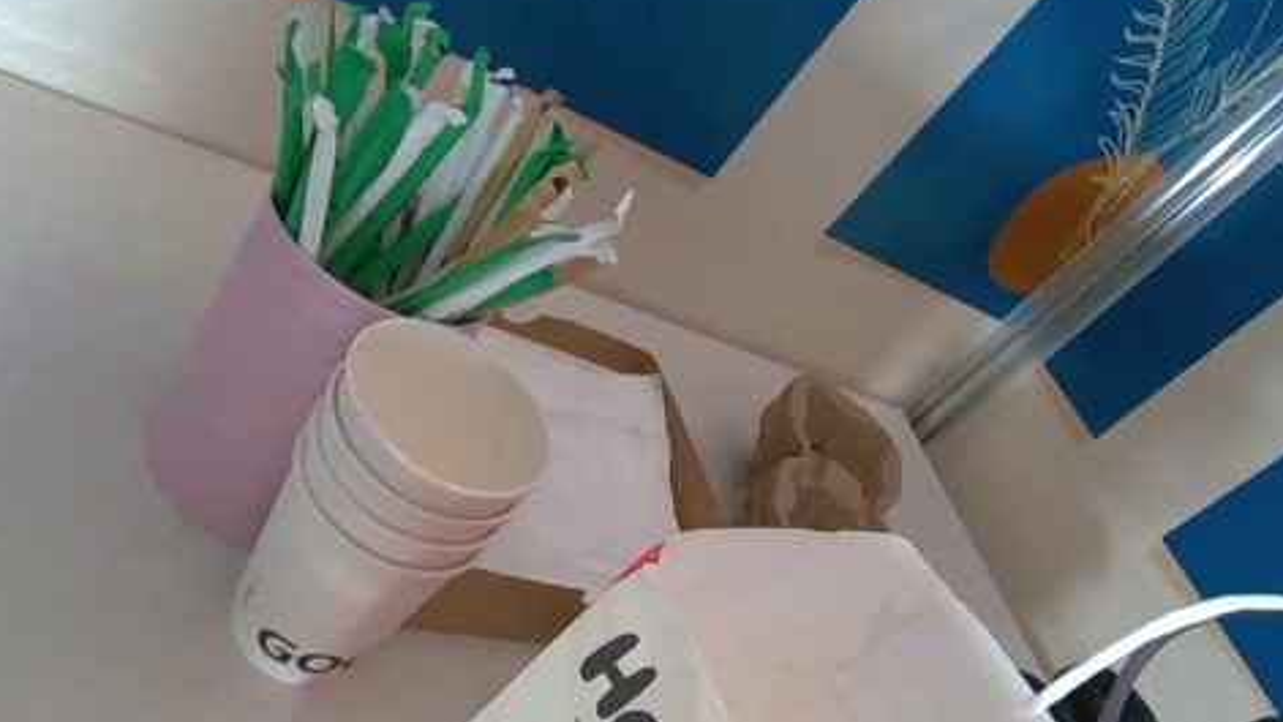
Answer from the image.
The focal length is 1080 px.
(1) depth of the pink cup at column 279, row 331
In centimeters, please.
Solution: That's 42.9 cm.
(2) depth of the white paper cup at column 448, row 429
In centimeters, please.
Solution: That's 39.2 cm.
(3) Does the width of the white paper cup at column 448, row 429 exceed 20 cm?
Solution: no
